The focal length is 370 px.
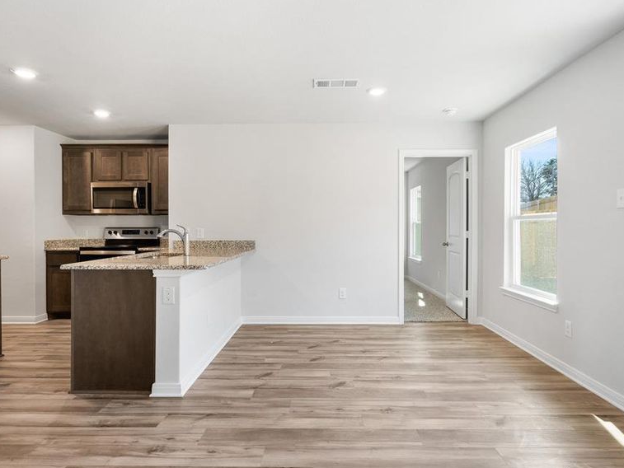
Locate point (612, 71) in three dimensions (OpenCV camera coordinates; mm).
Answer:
(2006, -1085, 2426)

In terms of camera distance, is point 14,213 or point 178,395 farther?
point 14,213

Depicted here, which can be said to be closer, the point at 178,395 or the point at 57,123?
the point at 178,395

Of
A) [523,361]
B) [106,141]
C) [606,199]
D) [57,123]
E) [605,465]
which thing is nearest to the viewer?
[605,465]

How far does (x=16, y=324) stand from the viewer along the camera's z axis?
4.59 meters

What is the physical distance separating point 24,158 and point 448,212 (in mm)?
5613

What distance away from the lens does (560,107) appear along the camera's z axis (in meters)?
2.97

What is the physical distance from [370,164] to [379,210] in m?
0.58

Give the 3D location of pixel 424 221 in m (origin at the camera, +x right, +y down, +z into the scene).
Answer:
(2.20, -0.25, 7.19)

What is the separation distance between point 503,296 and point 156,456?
3560mm

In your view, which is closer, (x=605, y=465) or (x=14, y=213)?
(x=605, y=465)

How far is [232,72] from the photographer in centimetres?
302

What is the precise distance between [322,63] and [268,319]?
2.97 meters

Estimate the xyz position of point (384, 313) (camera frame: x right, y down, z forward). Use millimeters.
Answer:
(894, 977, 4516)

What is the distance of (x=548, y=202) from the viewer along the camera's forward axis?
10.7 ft

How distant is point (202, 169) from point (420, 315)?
3.40 metres

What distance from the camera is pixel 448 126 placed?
4.46 metres

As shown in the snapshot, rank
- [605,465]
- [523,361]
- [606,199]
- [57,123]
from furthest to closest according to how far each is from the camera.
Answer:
[57,123]
[523,361]
[606,199]
[605,465]

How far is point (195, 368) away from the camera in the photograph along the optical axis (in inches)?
113

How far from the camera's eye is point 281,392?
2.61 metres

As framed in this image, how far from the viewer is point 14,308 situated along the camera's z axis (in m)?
4.64

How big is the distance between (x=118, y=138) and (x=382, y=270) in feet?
13.5

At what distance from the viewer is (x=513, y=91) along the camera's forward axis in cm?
343
